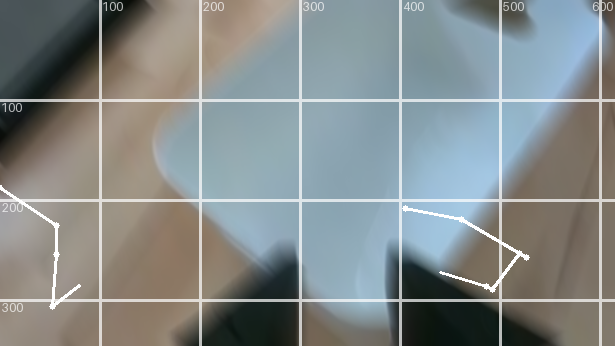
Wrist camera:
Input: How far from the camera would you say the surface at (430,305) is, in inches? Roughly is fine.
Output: 3 in
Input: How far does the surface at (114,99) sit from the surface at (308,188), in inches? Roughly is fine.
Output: 7 in
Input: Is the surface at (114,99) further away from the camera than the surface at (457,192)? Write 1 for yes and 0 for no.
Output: 1
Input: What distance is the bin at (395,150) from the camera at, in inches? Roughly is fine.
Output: 12 in
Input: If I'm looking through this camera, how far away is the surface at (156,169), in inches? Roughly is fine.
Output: 13 in
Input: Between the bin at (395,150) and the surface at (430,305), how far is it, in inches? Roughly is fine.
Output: 9 in
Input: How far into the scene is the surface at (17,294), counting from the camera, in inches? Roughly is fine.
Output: 12 in
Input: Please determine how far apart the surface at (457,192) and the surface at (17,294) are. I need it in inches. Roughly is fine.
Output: 11 in
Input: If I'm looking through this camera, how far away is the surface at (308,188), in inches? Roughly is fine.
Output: 12 in
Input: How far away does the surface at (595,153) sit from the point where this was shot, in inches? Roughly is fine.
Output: 12 in
